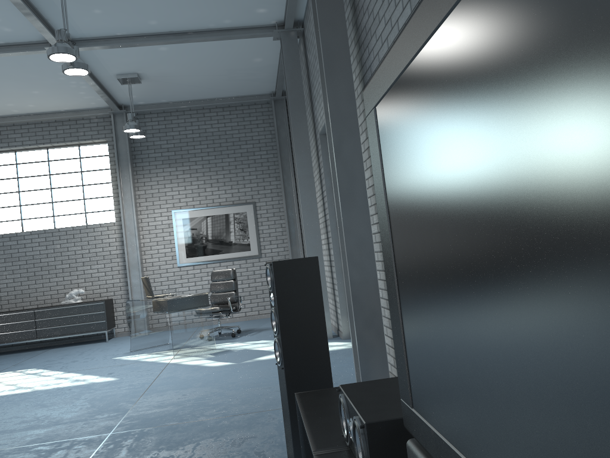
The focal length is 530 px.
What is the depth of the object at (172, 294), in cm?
656.4
